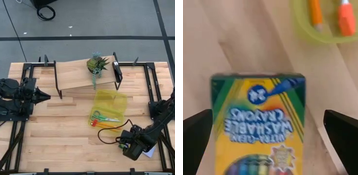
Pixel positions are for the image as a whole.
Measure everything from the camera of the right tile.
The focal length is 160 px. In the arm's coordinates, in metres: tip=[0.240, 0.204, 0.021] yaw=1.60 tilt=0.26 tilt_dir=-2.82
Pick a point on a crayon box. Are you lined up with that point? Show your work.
Crayon box: pixel (257, 121)
Where the gripper would land: (269, 111)
Gap right in the image ≈ -0.009 m
Gap up in the image ≈ -0.009 m
Image right, in the arm's axes = (cos(yaw), sin(yaw)) = (cos(1.60), sin(1.60)) = (-0.029, 1.000)
Image up, in the arm's axes = (-sin(yaw), cos(yaw)) = (-1.000, -0.029)
Move = gap right × image right + gap up × image up = -0.009 × (-0.029, 1.000) + (-0.009) × (-1.000, -0.029) = (0.009, -0.009) m
Target = tip + move = (0.240, 0.204) + (0.009, -0.009) = (0.249, 0.195) m
Distance to move = √(0.009² + (-0.009)²) = 0.013 m
Lined up (within 0.02 m)? 0.013 < 0.02, so yes
